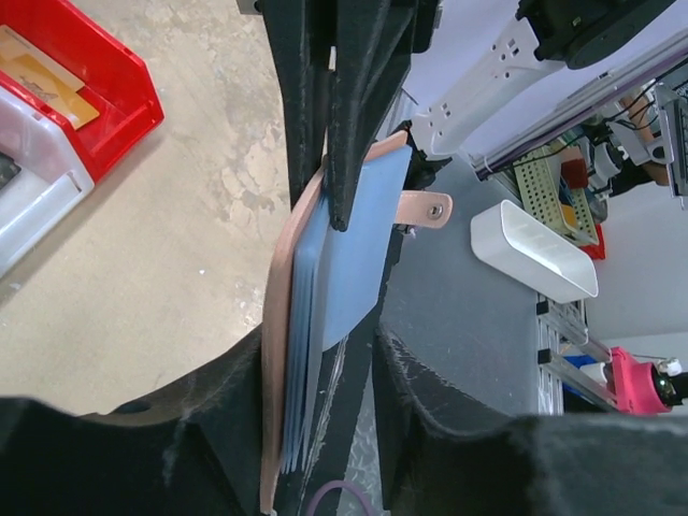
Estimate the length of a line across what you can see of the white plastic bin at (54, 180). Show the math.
Physical size ≈ 7.1 cm
Edges: (11, 182), (92, 182)
Apparent size = 92 − 11 = 81 px
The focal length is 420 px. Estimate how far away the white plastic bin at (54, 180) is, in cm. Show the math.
Distance = focal length × physical size / apparent size = 420 × 7.1 / 81 = 36.8 cm
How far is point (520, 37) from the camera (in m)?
0.408
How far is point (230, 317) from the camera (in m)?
0.469
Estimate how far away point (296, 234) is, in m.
0.110
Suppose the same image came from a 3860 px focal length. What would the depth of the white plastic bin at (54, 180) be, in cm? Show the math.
Distance = focal length × physical size / apparent size = 3860 × 7.1 / 81 = 338.3 cm
